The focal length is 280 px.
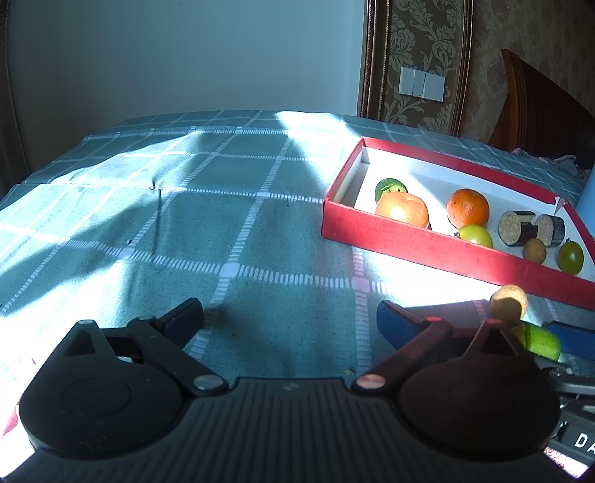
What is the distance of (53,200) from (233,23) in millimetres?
663

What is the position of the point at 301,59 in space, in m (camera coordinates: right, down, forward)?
(0.032, -0.504, 0.681)

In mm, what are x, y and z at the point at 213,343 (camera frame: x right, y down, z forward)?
(-42, 59, 139)

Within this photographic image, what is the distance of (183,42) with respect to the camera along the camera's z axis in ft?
2.019

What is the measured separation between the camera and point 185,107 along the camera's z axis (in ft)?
2.416

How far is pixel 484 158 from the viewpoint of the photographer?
0.436 m

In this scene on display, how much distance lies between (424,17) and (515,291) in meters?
0.862

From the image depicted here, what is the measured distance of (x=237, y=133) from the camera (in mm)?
435

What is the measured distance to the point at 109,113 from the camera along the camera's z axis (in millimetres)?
700

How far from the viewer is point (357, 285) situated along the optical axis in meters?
0.177

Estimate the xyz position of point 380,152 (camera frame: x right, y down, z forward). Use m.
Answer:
(0.116, -0.106, 0.332)

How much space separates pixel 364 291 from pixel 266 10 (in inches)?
31.13

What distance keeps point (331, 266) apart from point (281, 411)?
0.478ft

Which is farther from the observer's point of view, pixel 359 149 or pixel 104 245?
pixel 359 149

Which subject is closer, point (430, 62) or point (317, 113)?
point (317, 113)

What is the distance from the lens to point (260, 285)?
0.576 ft

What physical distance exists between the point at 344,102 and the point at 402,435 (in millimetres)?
854

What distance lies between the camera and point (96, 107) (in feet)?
2.223

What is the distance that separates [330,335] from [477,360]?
9.5cm

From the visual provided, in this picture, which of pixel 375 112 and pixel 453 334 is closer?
pixel 453 334

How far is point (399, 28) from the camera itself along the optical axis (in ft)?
1.949

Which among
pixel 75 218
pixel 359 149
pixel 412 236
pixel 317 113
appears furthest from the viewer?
pixel 317 113

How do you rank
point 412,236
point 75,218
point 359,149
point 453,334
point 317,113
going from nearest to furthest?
1. point 453,334
2. point 412,236
3. point 75,218
4. point 359,149
5. point 317,113
